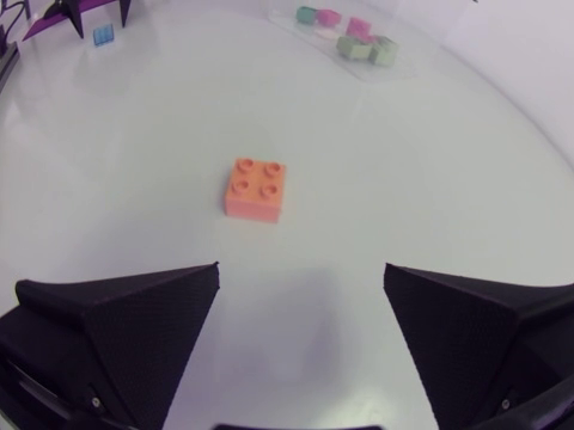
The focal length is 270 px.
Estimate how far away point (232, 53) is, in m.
0.278
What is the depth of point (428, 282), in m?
0.072
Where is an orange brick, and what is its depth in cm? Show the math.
Position in the image: (256, 184)
Endpoints: (250, 219), (259, 161)
Size in pixels = sqrt((259 - 250)^2 + (219 - 161)^2) = 59 px
Physical size ≈ 3.5 cm
Distance = focal length * physical size / size in pixels = 270 * 3.5 / 59 = 16.0 cm
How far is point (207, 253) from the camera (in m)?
0.143
